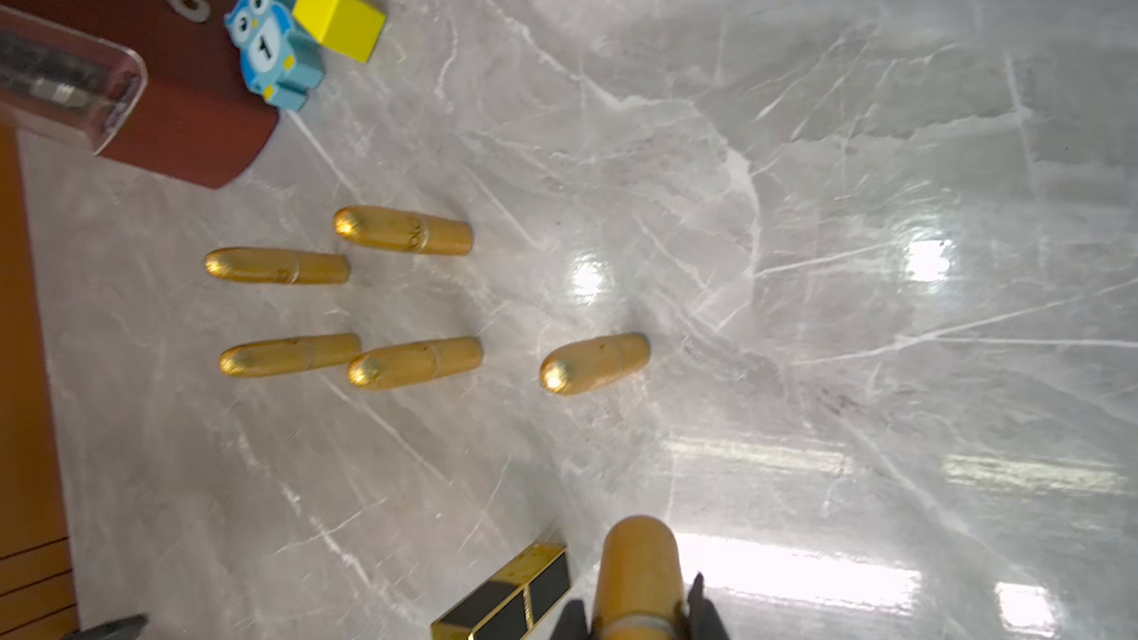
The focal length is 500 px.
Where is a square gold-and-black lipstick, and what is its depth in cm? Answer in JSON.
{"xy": [501, 624], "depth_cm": 21.9}
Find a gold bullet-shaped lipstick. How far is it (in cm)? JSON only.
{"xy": [638, 631], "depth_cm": 8.2}
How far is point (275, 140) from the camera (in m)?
0.344
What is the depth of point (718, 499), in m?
0.233
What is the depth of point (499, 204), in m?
0.271
